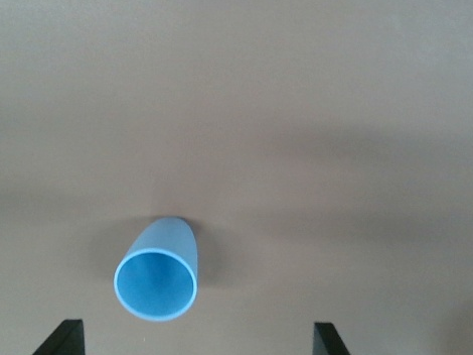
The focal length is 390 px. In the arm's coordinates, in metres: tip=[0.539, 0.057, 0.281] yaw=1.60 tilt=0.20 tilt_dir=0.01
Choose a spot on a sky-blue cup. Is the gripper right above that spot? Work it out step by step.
Sky-blue cup: pixel (157, 273)
Where the gripper would land: (215, 163)
Error right in the picture ≈ -0.065 m
Error up in the picture ≈ -0.113 m
Picture right, in the arm's axes = (cos(yaw), sin(yaw)) = (cos(1.60), sin(1.60)) = (-0.029, 1.000)
Picture up, in the arm's axes = (-sin(yaw), cos(yaw)) = (-1.000, -0.029)
Move = error right × picture right + error up × picture up = -0.065 × (-0.029, 1.000) + (-0.113) × (-1.000, -0.029) = (0.115, -0.062) m
New position = tip + move = (0.539, 0.057) + (0.115, -0.062) = (0.654, -0.005) m
Distance to move = √(0.115² + (-0.062)²) = 0.131 m
Lined up (within 0.02 m)? 0.131 ≥ 0.02, so no
